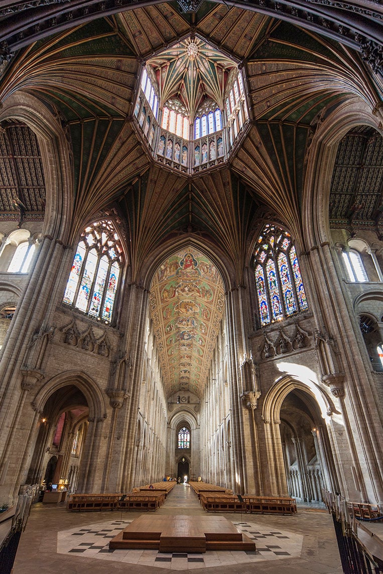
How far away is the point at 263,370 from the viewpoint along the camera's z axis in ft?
54.3

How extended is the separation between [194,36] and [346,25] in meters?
13.0

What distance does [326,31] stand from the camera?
27.0ft

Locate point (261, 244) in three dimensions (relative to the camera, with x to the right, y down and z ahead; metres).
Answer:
(4.68, -2.84, 20.58)

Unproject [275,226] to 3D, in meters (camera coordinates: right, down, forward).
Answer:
(5.43, -3.94, 20.05)

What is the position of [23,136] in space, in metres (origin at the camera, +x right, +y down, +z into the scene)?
(-8.74, -7.85, 16.12)

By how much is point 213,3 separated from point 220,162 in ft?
25.3

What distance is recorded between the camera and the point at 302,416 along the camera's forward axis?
834 inches

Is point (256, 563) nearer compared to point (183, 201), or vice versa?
point (256, 563)

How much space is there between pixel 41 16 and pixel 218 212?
14806 millimetres

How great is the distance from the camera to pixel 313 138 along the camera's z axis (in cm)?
1647

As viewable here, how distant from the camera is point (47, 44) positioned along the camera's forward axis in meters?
11.3

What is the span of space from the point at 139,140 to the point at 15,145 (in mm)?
6578

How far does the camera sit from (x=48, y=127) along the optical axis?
15258 mm

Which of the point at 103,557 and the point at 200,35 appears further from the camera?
the point at 200,35

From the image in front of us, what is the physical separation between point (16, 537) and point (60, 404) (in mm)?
17792

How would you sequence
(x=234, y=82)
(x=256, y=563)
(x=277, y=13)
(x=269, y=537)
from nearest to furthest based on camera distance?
(x=256, y=563)
(x=269, y=537)
(x=277, y=13)
(x=234, y=82)

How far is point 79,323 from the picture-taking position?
52.5 feet

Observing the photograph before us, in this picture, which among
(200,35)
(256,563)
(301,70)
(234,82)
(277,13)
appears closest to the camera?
(256,563)

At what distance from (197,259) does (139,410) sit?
12.5m

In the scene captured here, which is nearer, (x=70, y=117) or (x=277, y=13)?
(x=277, y=13)

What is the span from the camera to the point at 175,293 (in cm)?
2909

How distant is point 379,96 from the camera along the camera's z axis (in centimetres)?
1006
